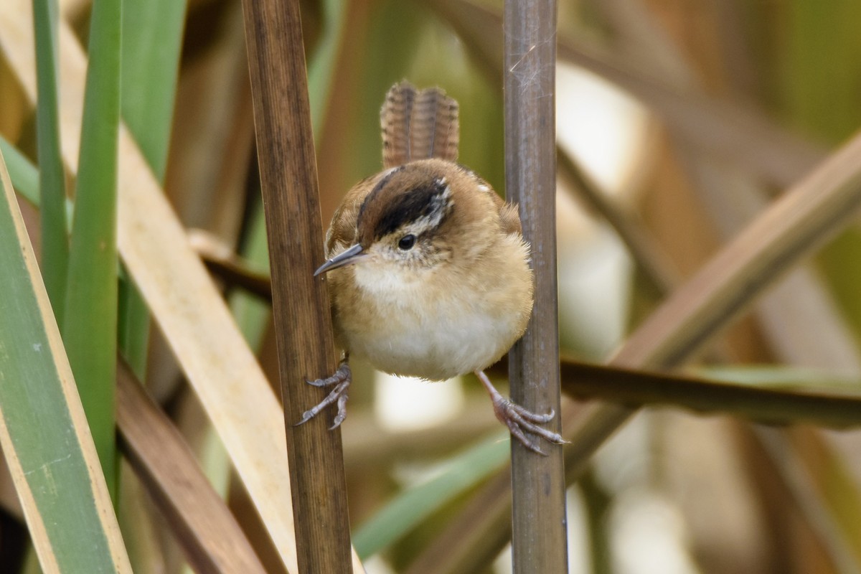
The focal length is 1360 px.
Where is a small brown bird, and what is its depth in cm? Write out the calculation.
Location: (429, 262)
Endpoints: (400, 85), (527, 445)
Apparent size = sqrt((527 - 400)^2 + (445 - 85)^2) = 382 px
True size: about 9.3 cm
Depth = focal length * true size / apparent size = 1360 * 9.3 / 382 = 33.1 cm
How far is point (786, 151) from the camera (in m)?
0.447
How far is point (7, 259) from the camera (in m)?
0.245
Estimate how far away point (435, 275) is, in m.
0.333
